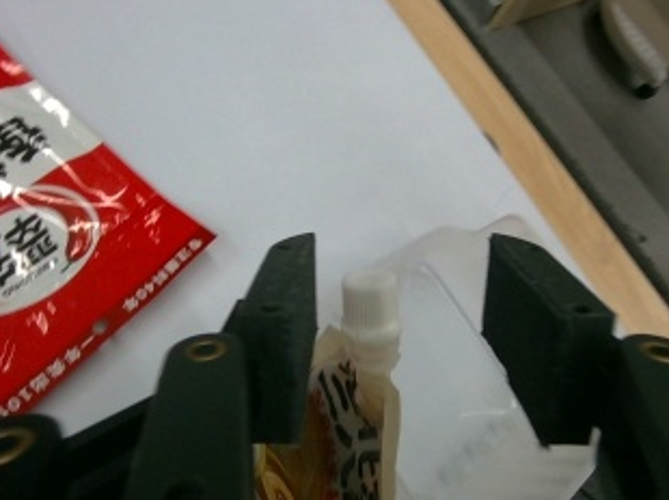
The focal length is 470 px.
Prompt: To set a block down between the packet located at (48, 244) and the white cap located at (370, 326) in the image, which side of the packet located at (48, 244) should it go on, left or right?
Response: right

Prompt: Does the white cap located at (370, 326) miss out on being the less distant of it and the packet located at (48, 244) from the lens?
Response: no

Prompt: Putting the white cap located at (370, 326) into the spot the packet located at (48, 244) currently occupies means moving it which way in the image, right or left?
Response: left

